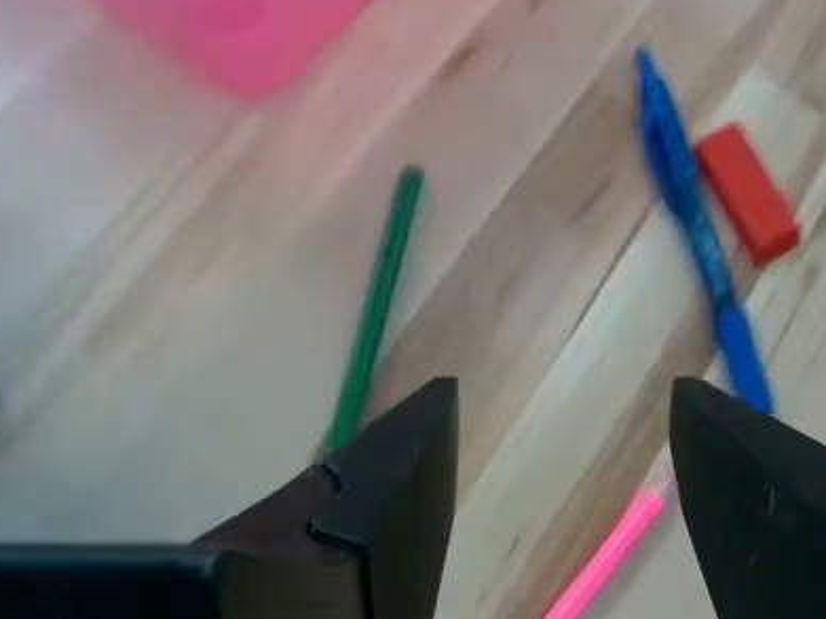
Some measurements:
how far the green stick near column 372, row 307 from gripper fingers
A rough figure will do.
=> I'd put it at 0.11 m.
